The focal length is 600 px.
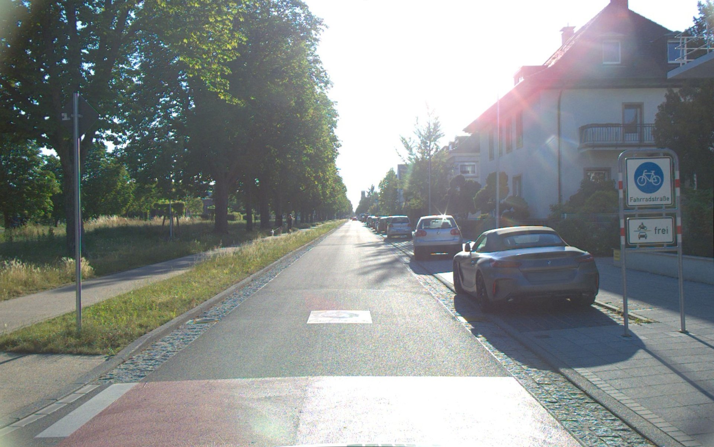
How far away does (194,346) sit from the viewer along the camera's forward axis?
24.8 ft

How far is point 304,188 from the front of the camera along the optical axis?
256 feet

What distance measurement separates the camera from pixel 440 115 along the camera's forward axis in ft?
186

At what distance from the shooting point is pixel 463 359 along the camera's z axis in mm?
6701

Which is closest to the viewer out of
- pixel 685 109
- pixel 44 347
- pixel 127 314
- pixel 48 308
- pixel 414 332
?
pixel 44 347

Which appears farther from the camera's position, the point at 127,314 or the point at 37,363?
the point at 127,314

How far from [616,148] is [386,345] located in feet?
85.6

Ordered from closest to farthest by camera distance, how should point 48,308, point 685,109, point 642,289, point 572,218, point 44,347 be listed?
point 44,347 < point 48,308 < point 642,289 < point 572,218 < point 685,109

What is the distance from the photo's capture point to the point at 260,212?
58.6 meters

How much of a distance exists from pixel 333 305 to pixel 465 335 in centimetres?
317

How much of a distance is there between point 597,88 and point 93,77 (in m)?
24.1

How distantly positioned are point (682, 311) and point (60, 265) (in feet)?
45.4

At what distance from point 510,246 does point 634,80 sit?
24008 mm

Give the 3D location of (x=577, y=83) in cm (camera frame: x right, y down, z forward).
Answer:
(1071, -646, 2996)

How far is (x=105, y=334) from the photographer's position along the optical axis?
773 centimetres

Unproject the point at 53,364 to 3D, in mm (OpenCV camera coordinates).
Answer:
(-3352, 1495, 6500)

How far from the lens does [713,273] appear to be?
11243mm

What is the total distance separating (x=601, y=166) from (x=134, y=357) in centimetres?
2859

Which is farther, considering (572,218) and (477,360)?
(572,218)

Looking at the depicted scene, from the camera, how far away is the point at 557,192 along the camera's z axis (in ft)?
102

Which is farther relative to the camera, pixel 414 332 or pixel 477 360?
pixel 414 332

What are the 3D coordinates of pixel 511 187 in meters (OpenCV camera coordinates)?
(9.13, -1.92, 36.95)

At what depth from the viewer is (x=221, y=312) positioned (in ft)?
33.4
